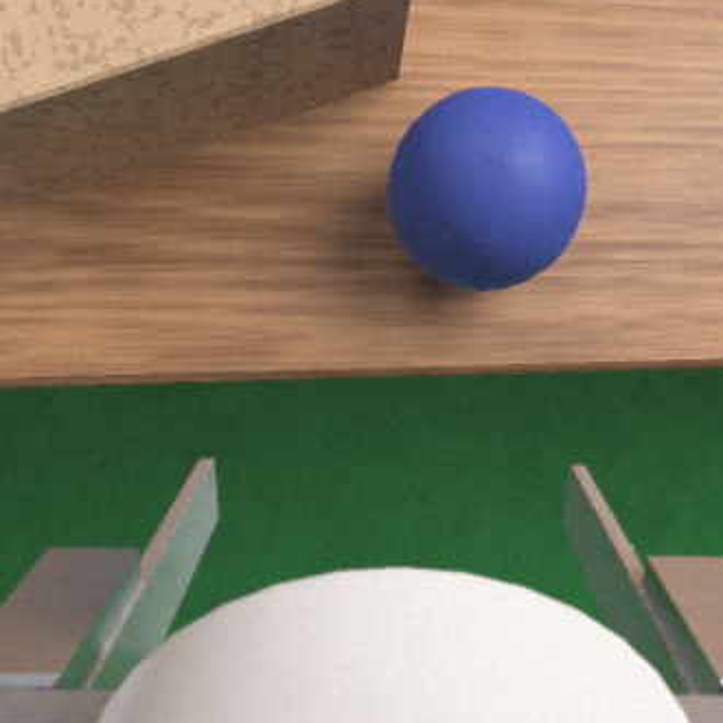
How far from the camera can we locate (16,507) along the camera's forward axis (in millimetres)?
789

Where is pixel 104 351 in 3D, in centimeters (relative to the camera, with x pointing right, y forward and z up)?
(-6.1, 15.9, 0.2)

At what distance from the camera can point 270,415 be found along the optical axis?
0.80 meters

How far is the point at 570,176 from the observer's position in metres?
0.12

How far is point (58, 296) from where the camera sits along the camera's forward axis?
0.522ft

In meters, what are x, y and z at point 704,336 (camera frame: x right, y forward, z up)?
(0.088, 0.162, 0.007)

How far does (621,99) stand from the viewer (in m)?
0.16

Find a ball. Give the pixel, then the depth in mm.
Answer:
(487, 189), 120 mm

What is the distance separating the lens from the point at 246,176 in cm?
16.1

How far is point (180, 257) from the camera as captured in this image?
6.30 inches

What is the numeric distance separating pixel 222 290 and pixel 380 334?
0.130 feet

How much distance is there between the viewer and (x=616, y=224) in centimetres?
16.2
